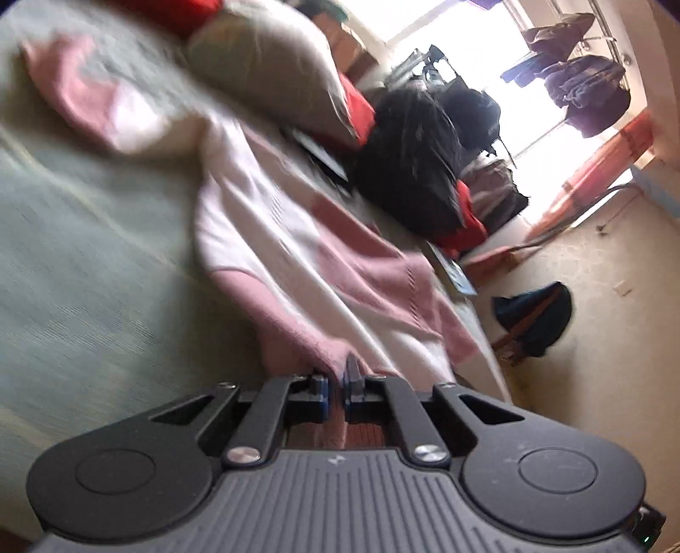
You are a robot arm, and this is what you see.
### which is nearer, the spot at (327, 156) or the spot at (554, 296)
spot at (327, 156)

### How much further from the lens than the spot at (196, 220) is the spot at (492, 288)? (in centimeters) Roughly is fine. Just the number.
185

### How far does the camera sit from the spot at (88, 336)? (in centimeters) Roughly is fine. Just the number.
13

